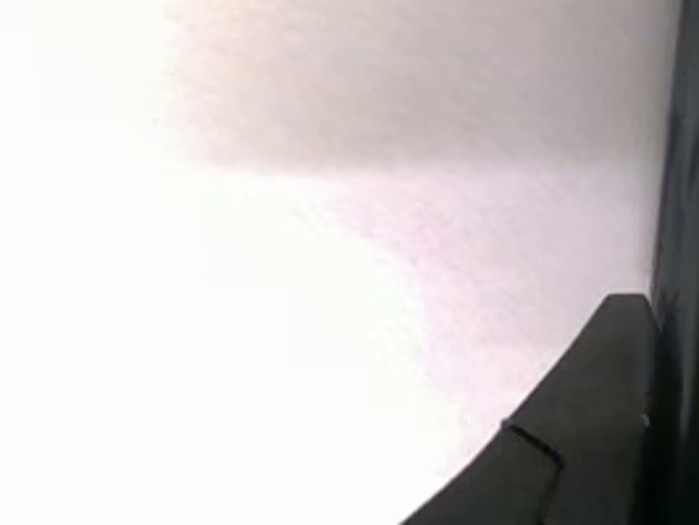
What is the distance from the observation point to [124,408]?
0.141m

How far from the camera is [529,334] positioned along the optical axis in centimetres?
12.8

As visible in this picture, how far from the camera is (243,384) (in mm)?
137

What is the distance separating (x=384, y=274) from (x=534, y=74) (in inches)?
1.21

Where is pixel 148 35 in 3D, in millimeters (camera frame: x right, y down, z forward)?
(-23, -27, 126)

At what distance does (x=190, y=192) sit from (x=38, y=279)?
0.022 meters

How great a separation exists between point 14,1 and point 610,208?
7.4cm

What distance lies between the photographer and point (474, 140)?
0.401ft

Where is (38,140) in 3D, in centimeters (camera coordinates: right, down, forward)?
(-3.6, -1.5, 13.2)

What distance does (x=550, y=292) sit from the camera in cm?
12.6

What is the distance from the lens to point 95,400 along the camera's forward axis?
14.1 centimetres

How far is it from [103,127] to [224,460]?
0.147 ft

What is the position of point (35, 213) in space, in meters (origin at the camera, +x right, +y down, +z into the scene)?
(-0.037, -0.006, 0.135)

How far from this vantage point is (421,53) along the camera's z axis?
0.396ft

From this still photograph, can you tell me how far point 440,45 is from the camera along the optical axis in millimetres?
120

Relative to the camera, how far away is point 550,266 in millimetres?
125

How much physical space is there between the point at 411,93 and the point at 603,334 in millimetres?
45

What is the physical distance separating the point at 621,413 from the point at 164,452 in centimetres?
8.1
